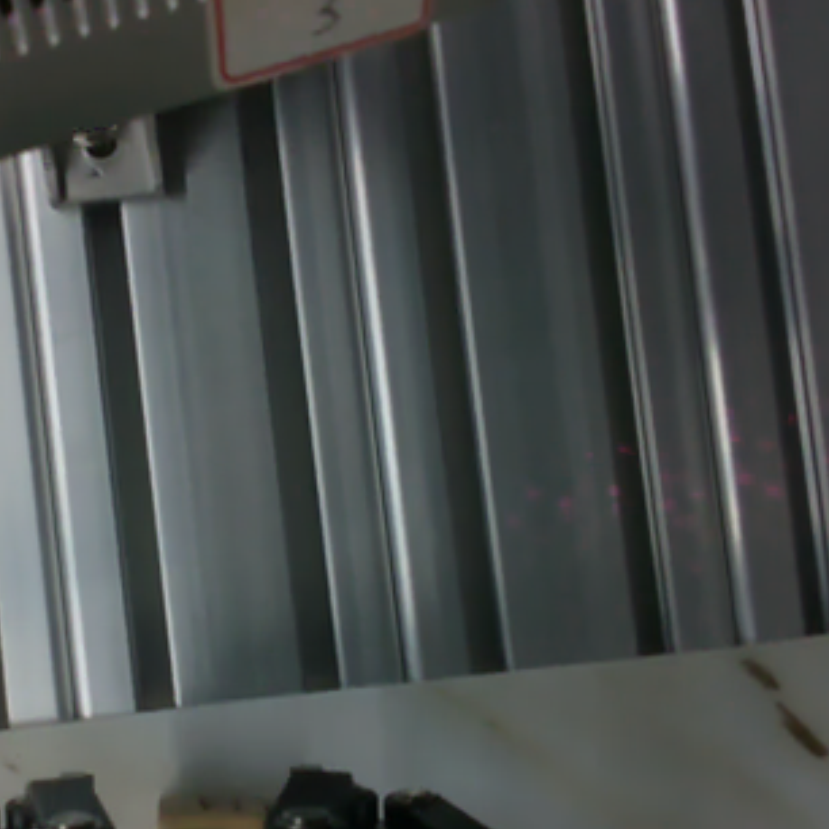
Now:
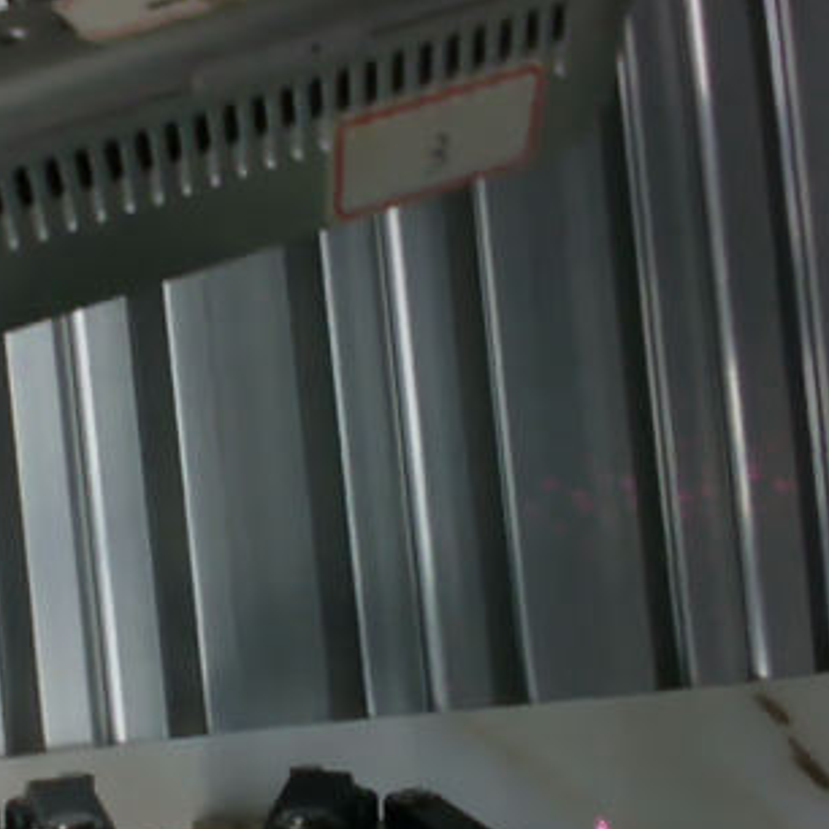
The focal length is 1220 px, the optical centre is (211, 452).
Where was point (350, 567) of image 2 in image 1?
[320, 535]
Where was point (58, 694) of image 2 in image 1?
[22, 673]
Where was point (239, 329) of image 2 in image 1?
[202, 293]
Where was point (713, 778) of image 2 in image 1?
[701, 748]
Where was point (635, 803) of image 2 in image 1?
[617, 775]
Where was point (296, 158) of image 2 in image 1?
[171, 8]
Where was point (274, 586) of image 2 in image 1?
[243, 555]
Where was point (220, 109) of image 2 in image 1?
out of view
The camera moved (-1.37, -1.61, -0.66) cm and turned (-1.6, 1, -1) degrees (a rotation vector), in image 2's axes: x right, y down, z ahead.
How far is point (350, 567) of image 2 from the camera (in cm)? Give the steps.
In image 1: (320, 535)
Lens distortion: small
With the camera's turn undone = (320, 535) rotated by (1.6, -1, 1) degrees = (297, 502)
Shift in y = 502 - 567 = -65 px
Pixels from centre = 502 - 452 = 50 px
Depth = (focal length * move down - pixels from centre * move ahead) / shift = (1220 * (-1.61) - 50 * (-0.66)) / (-65) = (-1964.2 - (-33)) / (-65) = -1931.2 / (-65) = 29.7 cm
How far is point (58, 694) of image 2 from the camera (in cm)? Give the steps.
In image 1: (22, 673)
Lens distortion: small
With the camera's turn undone = (22, 673) rotated by (1.6, -1, 1) degrees = (-2, 635)
Shift in x = -2 - 58 = -60 px
Pixels from centre = -2 - 211 = -213 px
Depth = (focal length * move right - pixels from centre * move ahead) / shift = (1220 * (-1.37) - (-213) * (-0.66)) / (-60) = (-1671.4 - 140.58) / (-60) = -1811.98 / (-60) = 30.2 cm
